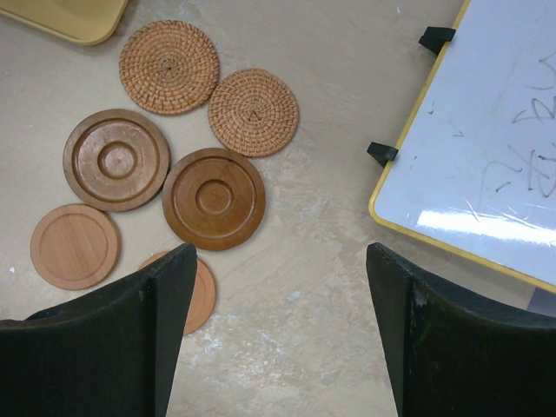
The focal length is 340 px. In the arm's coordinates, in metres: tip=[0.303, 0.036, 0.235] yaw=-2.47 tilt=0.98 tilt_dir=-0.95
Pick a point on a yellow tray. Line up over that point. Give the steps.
Yellow tray: at (83, 22)
Going straight down, the gripper lands at: (269, 246)
Gap right in the image ~ -0.205 m
Gap up in the image ~ 0.246 m
Image right, in the arm's axes = (cos(yaw), sin(yaw)) = (cos(-2.47), sin(-2.47)) = (-0.783, -0.622)
Image up, in the arm's axes = (-sin(yaw), cos(yaw)) = (0.622, -0.783)
Move = gap right * image right + gap up * image up = -0.205 * (-0.783, -0.622) + 0.246 * (0.622, -0.783) = (0.314, -0.065) m
Target = tip + move = (0.303, 0.036) + (0.314, -0.065) = (0.617, -0.029) m
Distance to move = sqrt(0.314**2 + (-0.065)**2) = 0.321 m
Already lined up (within 0.02 m)? 0.321 >= 0.02, so no
